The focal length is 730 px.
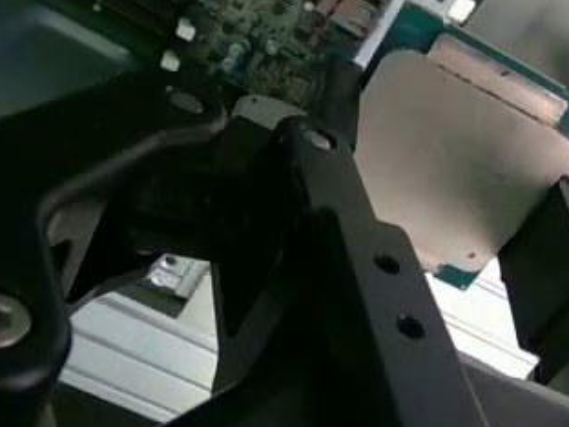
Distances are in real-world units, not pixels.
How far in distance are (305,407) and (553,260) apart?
0.077m

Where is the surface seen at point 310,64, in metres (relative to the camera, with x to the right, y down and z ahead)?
(0.015, -0.079, 0.384)

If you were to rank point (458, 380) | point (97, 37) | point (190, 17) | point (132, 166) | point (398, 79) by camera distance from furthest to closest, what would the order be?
point (97, 37) → point (190, 17) → point (398, 79) → point (132, 166) → point (458, 380)

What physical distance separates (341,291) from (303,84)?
31.9 cm

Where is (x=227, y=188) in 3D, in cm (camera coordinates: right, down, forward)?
(-0.8, -0.4, 11.0)

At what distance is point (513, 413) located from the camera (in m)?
0.084

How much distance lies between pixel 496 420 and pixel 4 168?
2.45 inches

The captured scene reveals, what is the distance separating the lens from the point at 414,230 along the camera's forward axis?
0.499ft

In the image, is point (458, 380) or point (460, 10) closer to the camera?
point (458, 380)

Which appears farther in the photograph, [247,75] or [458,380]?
[247,75]

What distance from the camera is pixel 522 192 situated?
0.142 m

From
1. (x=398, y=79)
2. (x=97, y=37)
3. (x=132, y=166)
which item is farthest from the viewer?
(x=97, y=37)

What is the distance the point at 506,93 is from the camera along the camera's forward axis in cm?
13.3

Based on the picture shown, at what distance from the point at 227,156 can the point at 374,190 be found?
4.4 cm

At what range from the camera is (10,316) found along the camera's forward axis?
0.226 ft

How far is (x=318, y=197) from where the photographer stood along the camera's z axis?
3.82 inches

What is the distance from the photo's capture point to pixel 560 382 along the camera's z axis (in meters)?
0.113

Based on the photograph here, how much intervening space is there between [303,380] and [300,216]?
2.4cm

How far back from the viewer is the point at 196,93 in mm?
113

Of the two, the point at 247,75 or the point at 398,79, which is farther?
the point at 247,75

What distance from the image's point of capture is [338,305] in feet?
0.272

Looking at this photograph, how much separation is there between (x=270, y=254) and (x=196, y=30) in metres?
0.294

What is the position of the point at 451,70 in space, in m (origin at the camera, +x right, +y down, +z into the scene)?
(0.031, -0.027, 0.132)
